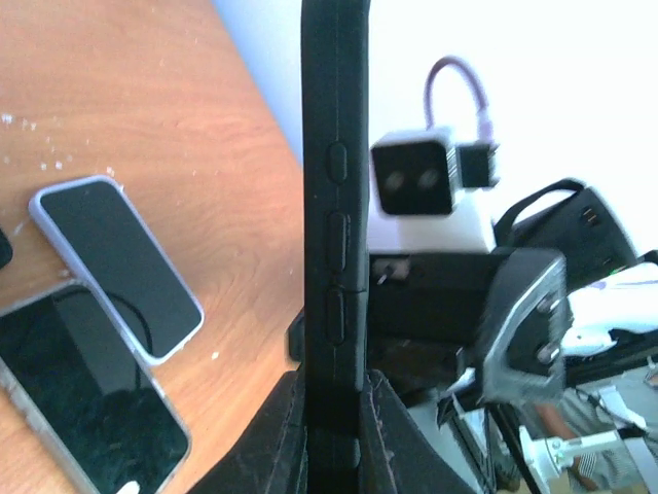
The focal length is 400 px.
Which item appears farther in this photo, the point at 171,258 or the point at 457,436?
the point at 457,436

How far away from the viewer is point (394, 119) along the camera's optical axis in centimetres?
71.6

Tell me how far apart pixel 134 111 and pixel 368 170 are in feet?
1.380

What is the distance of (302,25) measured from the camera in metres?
0.070

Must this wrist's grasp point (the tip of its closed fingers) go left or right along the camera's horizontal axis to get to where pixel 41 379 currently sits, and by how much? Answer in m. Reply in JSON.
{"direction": "left", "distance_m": 0.166}

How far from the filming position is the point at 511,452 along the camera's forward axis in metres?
1.251

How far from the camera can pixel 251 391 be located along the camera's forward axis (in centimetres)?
38.9

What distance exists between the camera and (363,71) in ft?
0.224

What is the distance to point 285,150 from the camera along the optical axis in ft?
2.368

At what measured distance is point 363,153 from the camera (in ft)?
0.231

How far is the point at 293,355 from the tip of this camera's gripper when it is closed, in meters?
0.072

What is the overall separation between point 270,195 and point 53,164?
12.58 inches

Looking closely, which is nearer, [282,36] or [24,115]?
[24,115]

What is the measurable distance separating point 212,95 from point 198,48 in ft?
0.293

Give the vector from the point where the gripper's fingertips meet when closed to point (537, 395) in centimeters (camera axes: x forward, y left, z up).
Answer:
(6.0, -8.1, -2.3)

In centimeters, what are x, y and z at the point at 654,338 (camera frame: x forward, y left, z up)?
(43.0, -35.5, -9.7)

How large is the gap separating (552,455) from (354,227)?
4.856 ft

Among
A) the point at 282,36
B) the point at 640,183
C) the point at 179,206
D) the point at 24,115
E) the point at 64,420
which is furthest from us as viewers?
the point at 282,36

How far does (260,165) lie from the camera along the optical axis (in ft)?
2.007

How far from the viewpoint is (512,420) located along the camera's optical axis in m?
1.278

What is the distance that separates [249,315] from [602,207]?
1.094 feet

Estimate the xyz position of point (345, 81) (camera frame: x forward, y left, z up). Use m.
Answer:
(0.069, -0.003, 0.028)

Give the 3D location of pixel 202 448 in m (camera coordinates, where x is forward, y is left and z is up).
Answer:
(0.315, 0.098, -0.158)

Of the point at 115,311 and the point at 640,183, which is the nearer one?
the point at 115,311

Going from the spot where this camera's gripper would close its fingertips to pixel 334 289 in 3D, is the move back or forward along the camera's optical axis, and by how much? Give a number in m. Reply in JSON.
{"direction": "back", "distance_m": 0.021}

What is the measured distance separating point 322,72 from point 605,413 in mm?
865

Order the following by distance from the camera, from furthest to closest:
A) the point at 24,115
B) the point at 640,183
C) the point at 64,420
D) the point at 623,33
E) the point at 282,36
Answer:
the point at 282,36 > the point at 640,183 > the point at 623,33 > the point at 24,115 > the point at 64,420
